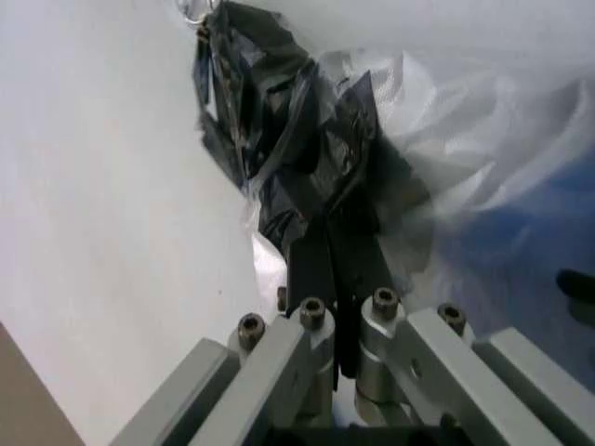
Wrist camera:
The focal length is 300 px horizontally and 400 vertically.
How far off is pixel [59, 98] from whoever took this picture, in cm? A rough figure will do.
26 cm
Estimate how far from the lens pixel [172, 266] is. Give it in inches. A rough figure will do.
10 in
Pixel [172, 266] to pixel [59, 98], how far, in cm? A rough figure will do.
15 cm
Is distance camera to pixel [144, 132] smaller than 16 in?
Yes
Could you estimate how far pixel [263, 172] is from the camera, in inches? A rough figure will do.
5 in
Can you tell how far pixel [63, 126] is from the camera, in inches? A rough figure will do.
11 in
